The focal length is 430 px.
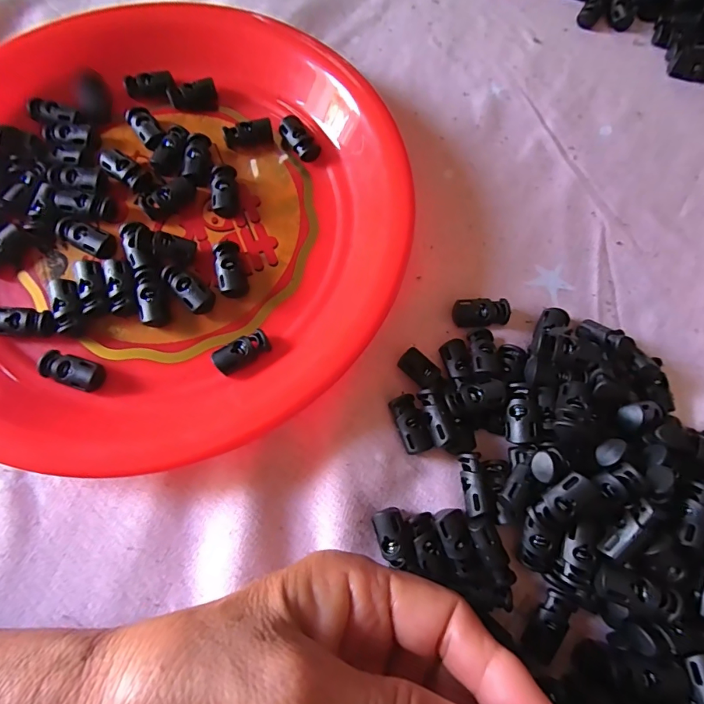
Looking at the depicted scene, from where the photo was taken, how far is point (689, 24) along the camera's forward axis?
0.288 meters

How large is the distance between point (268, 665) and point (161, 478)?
10.2cm

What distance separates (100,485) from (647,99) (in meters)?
0.390

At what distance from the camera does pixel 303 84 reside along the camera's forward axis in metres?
0.252

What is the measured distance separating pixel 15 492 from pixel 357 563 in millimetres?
156

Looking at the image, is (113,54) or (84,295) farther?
(113,54)

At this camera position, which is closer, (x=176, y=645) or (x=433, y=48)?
(x=176, y=645)

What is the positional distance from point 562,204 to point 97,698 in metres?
0.298

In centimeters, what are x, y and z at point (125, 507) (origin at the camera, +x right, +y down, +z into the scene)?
(-10.1, 7.0, 19.1)

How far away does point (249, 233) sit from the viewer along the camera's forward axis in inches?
9.02

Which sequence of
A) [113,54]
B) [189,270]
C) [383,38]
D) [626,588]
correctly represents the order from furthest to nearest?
[383,38]
[113,54]
[189,270]
[626,588]

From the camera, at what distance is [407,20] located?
294mm

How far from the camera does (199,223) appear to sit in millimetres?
229

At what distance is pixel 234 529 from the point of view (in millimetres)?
185

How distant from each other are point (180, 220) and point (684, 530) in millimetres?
272

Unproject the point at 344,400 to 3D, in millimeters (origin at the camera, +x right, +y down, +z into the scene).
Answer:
(-4, 23, 205)

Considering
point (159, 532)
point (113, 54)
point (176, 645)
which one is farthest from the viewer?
point (113, 54)

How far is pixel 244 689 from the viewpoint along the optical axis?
115 mm

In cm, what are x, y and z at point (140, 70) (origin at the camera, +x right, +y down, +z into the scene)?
(-12.5, -16.6, 25.3)

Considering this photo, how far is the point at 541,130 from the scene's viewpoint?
0.268 metres

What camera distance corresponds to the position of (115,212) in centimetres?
22.7

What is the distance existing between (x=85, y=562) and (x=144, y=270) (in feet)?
0.438

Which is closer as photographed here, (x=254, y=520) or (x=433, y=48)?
(x=254, y=520)
